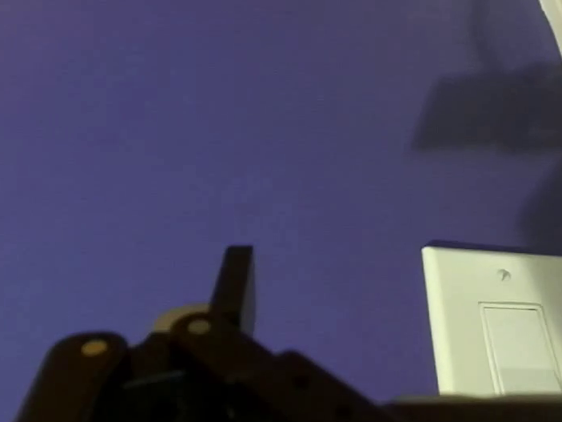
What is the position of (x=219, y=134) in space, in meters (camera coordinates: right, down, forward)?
(-0.032, -0.040, 0.307)

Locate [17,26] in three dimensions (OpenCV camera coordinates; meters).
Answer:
(-0.143, -0.101, 0.324)

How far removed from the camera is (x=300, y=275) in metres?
0.28

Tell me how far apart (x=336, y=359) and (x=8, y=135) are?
7.43 inches

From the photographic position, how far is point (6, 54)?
31.3 cm

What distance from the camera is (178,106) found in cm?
31.2

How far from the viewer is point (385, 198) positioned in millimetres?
301

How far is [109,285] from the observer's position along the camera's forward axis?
0.26 meters

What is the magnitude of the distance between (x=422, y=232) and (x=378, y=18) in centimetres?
15.1

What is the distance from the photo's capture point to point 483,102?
0.34 meters

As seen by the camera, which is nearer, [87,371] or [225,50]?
[87,371]

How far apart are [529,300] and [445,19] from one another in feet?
0.64

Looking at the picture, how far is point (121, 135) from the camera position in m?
0.30

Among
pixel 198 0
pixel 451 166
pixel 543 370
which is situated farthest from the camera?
pixel 198 0

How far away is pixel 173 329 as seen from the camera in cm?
11.6

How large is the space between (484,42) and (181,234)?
0.23 m

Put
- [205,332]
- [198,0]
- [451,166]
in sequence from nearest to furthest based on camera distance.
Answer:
[205,332]
[451,166]
[198,0]

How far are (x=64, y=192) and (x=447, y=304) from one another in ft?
0.61

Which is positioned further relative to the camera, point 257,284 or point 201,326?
point 257,284

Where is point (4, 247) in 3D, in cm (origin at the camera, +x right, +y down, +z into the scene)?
(-12.0, 1.6, 26.1)

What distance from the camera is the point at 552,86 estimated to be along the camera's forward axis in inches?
14.18

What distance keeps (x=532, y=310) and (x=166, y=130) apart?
0.20 m

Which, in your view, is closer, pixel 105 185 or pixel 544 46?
pixel 105 185
